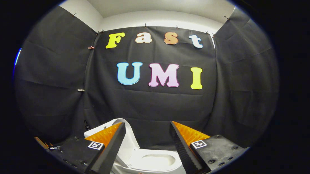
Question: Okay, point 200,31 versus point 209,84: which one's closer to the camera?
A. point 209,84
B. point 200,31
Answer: A

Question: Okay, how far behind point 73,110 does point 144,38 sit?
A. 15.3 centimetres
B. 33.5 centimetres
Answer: B

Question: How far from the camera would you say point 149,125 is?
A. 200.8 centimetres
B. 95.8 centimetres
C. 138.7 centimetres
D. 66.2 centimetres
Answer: B

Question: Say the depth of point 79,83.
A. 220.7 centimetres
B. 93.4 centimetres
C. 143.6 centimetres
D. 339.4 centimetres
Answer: B

